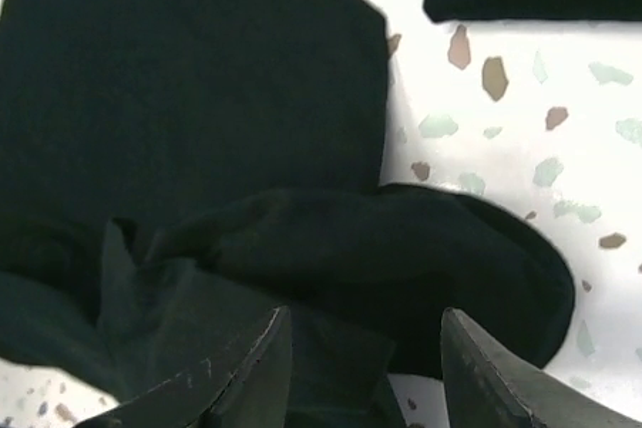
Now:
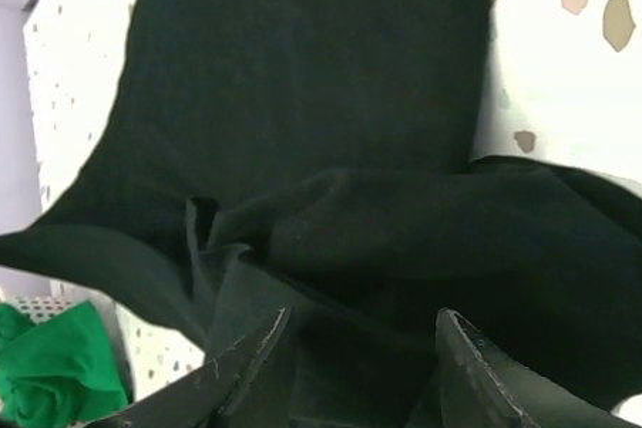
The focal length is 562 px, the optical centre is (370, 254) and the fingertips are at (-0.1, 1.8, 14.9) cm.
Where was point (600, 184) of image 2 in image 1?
[484, 206]
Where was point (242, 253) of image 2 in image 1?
[194, 264]
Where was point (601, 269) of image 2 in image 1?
[498, 270]
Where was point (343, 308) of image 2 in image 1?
[307, 309]
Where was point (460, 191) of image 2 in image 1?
[385, 208]
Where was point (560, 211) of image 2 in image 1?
[465, 225]
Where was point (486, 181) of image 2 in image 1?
[404, 201]
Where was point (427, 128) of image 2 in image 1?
[335, 159]
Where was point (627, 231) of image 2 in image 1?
[513, 242]
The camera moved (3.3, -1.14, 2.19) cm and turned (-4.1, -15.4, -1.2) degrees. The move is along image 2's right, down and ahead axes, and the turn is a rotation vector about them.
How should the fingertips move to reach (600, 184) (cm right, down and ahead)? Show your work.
In image 1: (484, 206)
Lens distortion: small
With the camera's turn undone = (484, 206) rotated by (4.1, 15.4, 1.2) degrees = (658, 162)
Parallax in x = 658 - 600 = 58 px
Pixels from centre = 658 - 370 = 288 px
Depth = (focal length × move right - pixels from centre × move ahead) / parallax = (562 × 3.3 - 288 × 2.19) / 58 = (1854.6 - 630.72) / 58 = 1223.88 / 58 = 21.1 cm
Right of the camera = (x - centre x) × depth / focal length = (600 - 370) × 21.1 / 562 = 8.6 cm
Down from the camera = (y - centre y) × depth / focal length = (184 - 254) × 21.1 / 562 = -2.6 cm
Offset = (right, down, depth) - fingertips = (8.6, -2.6, 21.1) - (-0.1, 1.8, 14.9) = (8.7, -4.4, 6.2) cm
Between the fingers? no
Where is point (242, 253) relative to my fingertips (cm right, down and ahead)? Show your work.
In image 1: (194, 264)
Lens distortion: small
With the camera's turn undone = (194, 264) rotated by (4.1, 15.4, 1.2) degrees = (351, 222)
Parallax in x = 351 - 242 = 109 px
Pixels from centre = 351 - 370 = -19 px
Depth = (focal length × move right - pixels from centre × move ahead) / parallax = (562 × 3.3 - (-19) × 2.19) / 109 = (1854.6 - (-41.61)) / 109 = 1896.21 / 109 = 17.4 cm
Right of the camera = (x - centre x) × depth / focal length = (242 - 370) × 17.4 / 562 = -4.0 cm
Down from the camera = (y - centre y) × depth / focal length = (253 - 254) × 17.4 / 562 = 0.0 cm
Offset = (right, down, depth) - fingertips = (-4.0, 0.0, 17.4) - (-0.1, 1.8, 14.9) = (-3.9, -1.8, 2.5) cm
Between the fingers? no
